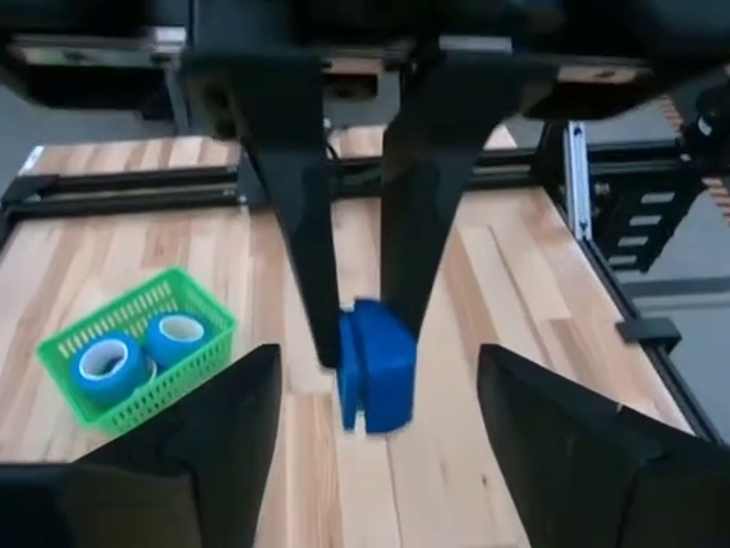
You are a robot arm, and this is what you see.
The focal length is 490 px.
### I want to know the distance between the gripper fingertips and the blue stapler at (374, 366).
0.3 inches.

